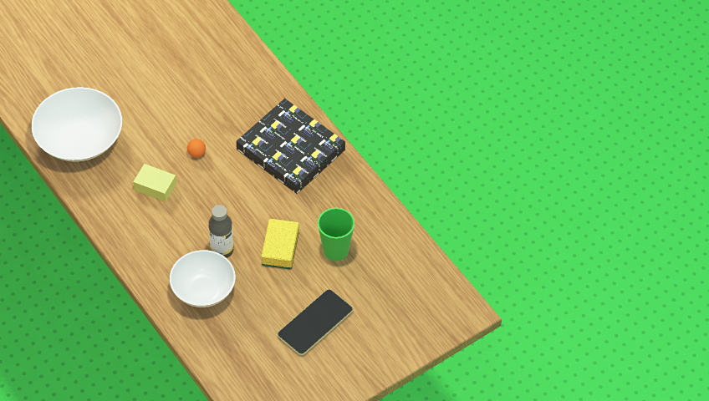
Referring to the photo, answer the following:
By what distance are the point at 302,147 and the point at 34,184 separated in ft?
3.955

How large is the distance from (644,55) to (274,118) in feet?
5.016

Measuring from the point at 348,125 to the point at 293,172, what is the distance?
1139mm

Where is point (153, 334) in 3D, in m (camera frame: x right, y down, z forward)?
(-0.490, 0.327, 5.330)

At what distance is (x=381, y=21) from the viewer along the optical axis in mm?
5896

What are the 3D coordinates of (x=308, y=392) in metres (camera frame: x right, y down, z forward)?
(-0.090, 0.378, 4.310)

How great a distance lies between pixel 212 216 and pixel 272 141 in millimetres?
297

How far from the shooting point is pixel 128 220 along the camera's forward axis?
14.889ft

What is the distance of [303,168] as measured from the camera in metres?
4.577

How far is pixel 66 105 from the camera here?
4.675 m

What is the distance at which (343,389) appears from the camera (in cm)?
431.3

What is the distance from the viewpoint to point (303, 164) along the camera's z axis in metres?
4.582

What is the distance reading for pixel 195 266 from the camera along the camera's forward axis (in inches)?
175.39

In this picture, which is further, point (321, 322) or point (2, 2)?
point (2, 2)

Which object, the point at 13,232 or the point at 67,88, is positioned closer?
the point at 67,88

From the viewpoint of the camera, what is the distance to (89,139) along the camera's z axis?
4.652 m

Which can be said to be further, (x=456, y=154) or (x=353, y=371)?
(x=456, y=154)
